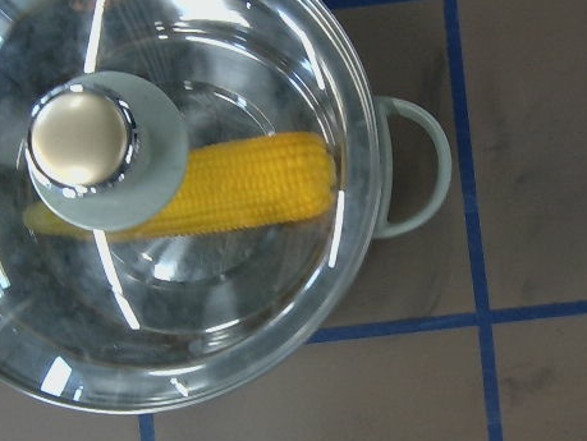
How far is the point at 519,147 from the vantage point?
0.406 m

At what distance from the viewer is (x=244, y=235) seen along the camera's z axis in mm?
386

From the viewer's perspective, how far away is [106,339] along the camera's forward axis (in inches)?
13.37

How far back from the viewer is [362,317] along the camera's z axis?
411 mm

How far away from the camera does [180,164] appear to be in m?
0.259

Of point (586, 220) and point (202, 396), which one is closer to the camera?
point (202, 396)

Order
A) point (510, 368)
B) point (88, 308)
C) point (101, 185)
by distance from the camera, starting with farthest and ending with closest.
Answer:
1. point (510, 368)
2. point (88, 308)
3. point (101, 185)

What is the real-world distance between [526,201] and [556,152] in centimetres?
4.1

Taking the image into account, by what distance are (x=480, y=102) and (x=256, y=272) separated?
0.646 feet

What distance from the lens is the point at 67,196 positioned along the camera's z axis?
25.0 cm

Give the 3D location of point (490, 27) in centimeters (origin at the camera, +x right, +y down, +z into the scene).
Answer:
(13.9, -13.7, 41.3)

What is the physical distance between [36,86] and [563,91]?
342 millimetres

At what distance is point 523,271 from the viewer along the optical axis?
0.401 meters

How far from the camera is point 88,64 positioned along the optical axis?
36.8 cm

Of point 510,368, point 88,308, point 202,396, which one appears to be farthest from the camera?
point 510,368

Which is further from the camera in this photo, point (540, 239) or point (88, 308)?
point (540, 239)

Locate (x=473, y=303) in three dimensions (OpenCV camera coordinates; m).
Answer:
(0.126, 0.058, 0.403)

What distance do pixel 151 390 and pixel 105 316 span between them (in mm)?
89

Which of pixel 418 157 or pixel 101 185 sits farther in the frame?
pixel 418 157

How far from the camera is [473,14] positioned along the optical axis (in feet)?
1.360

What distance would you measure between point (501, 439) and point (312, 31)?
0.298 metres

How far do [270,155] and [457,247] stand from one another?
157 millimetres

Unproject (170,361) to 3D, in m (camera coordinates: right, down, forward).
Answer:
(-0.063, 0.073, 0.310)
